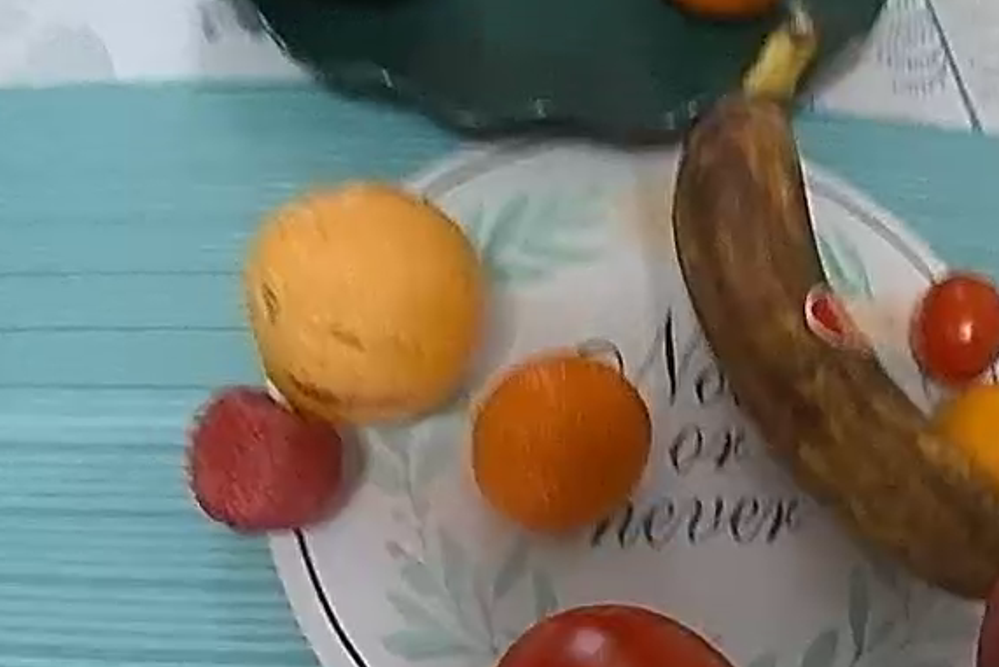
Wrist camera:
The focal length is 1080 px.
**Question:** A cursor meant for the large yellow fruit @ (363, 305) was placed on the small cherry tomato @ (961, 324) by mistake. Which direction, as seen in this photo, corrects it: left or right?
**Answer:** Left

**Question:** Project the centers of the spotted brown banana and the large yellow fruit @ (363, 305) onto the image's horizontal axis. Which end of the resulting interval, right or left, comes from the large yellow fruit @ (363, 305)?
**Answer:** Left

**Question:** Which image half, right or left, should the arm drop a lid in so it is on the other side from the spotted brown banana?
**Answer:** Left

